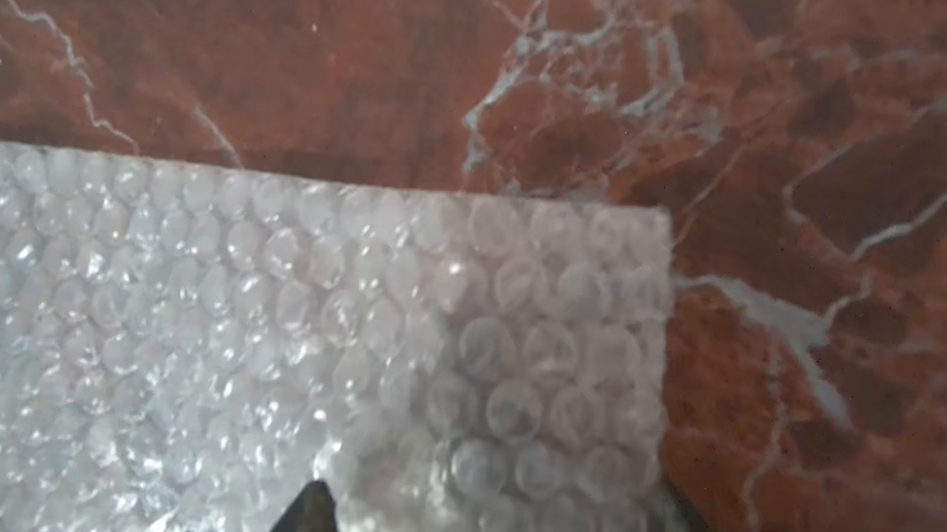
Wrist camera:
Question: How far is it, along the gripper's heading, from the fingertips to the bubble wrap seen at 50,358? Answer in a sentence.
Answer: Looking down the gripper's axis, the fingertips are behind the bubble wrap seen at 50,358 by 0.039 metres.

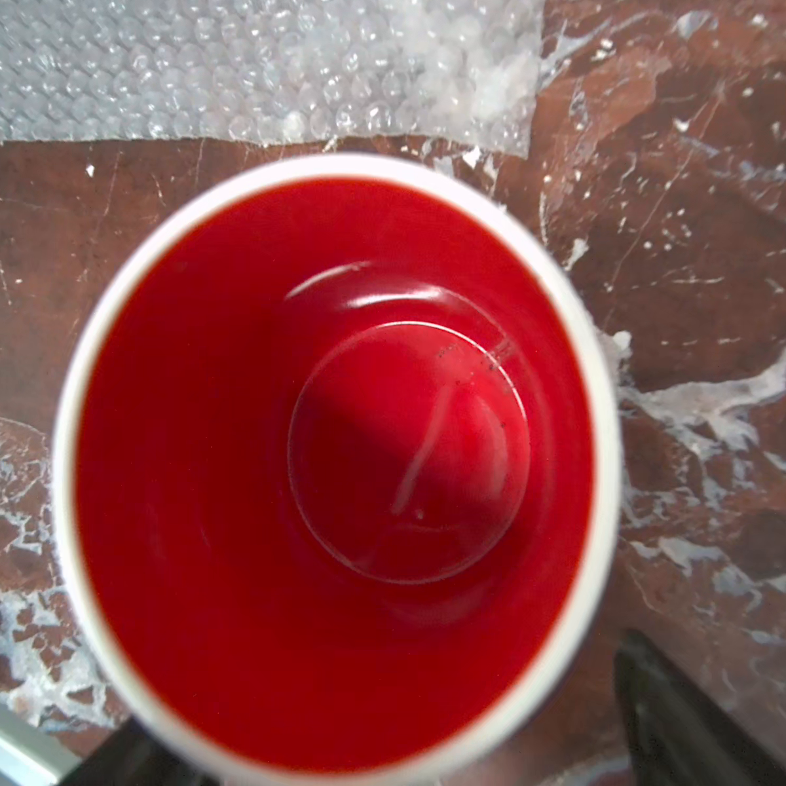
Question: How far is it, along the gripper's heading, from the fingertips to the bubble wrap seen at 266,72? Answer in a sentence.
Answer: Looking down the gripper's axis, the fingertips are behind the bubble wrap seen at 266,72 by 0.131 metres.

